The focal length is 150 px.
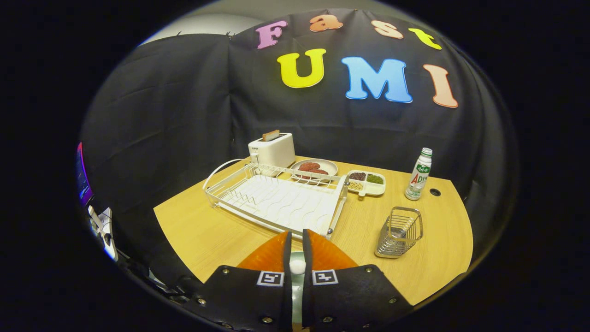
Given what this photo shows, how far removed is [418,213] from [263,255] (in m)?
0.310

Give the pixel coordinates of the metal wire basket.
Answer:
[399, 232]

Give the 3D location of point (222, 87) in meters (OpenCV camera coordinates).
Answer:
(-0.527, -0.662, 0.779)

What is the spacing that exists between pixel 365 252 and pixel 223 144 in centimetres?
104.2

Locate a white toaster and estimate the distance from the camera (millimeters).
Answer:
(273, 150), 576 millimeters

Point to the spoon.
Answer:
(297,266)

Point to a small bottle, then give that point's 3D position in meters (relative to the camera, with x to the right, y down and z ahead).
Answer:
[418, 174], at (0.370, 0.009, 0.363)

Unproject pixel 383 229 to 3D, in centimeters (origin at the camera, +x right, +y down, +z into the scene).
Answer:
(18.5, 14.5, 27.4)

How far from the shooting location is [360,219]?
36.6 centimetres

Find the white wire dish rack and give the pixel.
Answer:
[276,198]

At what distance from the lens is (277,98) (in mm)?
793

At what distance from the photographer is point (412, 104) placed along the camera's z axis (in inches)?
19.88

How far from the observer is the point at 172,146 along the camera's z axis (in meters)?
0.628

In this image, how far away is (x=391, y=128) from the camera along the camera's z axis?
24.43 inches

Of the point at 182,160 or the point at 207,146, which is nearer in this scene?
the point at 182,160

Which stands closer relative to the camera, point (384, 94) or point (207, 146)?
point (384, 94)

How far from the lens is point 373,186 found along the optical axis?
48.5cm

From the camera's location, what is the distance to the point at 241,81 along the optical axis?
2.640ft

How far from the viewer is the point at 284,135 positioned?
0.664m

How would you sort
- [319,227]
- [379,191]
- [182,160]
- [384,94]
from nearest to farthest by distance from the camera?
[319,227] → [379,191] → [384,94] → [182,160]

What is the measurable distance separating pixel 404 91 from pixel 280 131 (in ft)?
2.462

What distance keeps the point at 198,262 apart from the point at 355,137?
852mm
